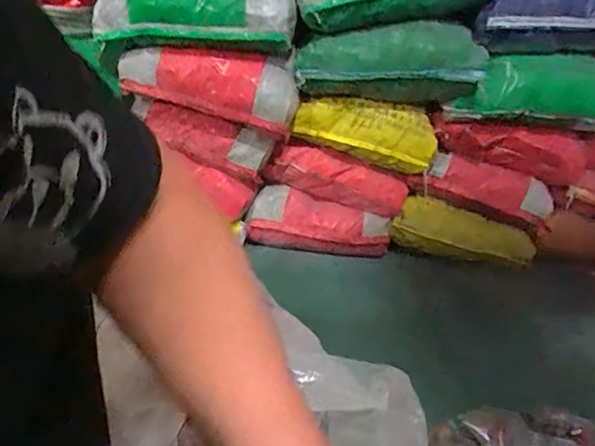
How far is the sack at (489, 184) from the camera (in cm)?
120.8
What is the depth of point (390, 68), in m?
0.91
